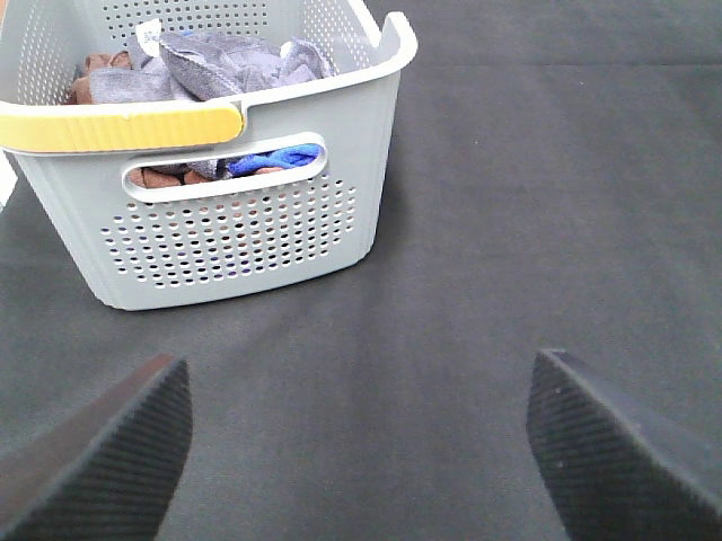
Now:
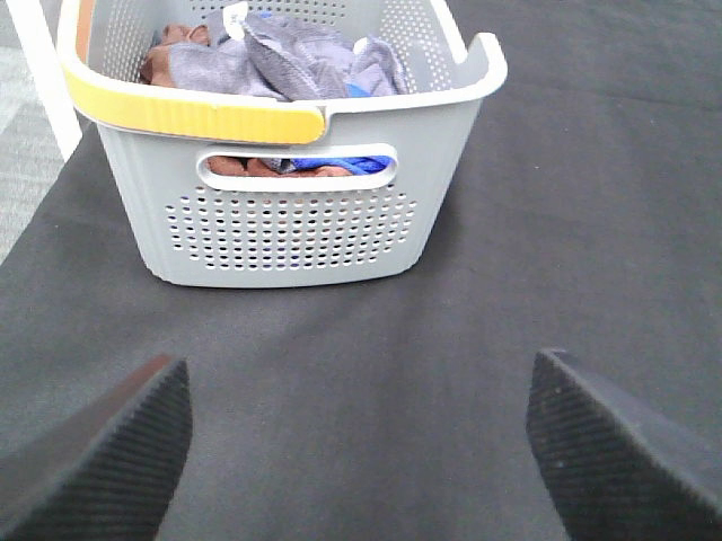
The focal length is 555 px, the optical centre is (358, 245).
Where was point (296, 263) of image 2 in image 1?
[247, 268]
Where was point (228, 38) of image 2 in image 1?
[150, 59]
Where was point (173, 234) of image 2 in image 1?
[114, 258]
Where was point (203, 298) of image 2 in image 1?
[160, 319]
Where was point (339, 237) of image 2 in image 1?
[284, 235]
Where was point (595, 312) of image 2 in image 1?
[551, 271]
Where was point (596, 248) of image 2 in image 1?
[544, 210]
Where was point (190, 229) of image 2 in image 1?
[130, 249]
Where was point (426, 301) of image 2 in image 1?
[386, 286]
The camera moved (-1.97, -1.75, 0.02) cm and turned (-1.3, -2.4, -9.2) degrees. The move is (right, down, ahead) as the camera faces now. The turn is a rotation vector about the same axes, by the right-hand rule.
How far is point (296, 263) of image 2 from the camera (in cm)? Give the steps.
In image 1: (247, 268)
Lens distortion: small
Without the rotation = (247, 268) rotated by (1.3, 2.4, 9.2) degrees = (270, 239)
Disparity in x = 270 - 296 = -26 px
Pixels from centre = 270 - 358 = -88 px
Depth = (focal length * move right - pixels from centre * move ahead) / disparity = (555 * (-1.97) - (-88) * 0.02) / (-26) = (-1093.35 - (-1.76)) / (-26) = -1091.59 / (-26) = 42.0 cm
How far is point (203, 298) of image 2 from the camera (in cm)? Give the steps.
In image 1: (160, 319)
Lens distortion: small
Without the rotation = (160, 319) rotated by (1.3, 2.4, 9.2) degrees = (178, 275)
Disparity in x = 178 - 203 = -25 px
Pixels from centre = 178 - 358 = -180 px
Depth = (focal length * move right - pixels from centre * move ahead) / disparity = (555 * (-1.97) - (-180) * 0.02) / (-25) = (-1093.35 - (-3.6)) / (-25) = -1089.75 / (-25) = 43.6 cm
